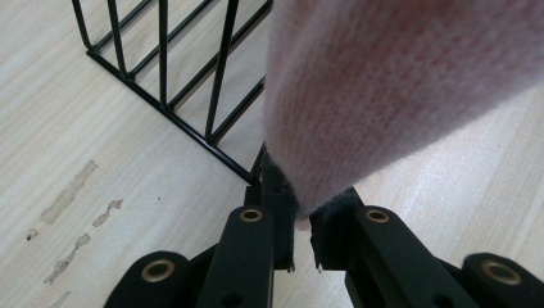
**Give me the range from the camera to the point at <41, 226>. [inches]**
5.8 in

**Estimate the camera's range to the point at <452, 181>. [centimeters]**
15.5 cm

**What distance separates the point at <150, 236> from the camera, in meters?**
0.147 m

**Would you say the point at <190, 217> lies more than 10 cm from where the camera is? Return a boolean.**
true

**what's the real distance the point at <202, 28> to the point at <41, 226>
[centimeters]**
14.6 cm

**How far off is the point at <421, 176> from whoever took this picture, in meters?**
0.155 m

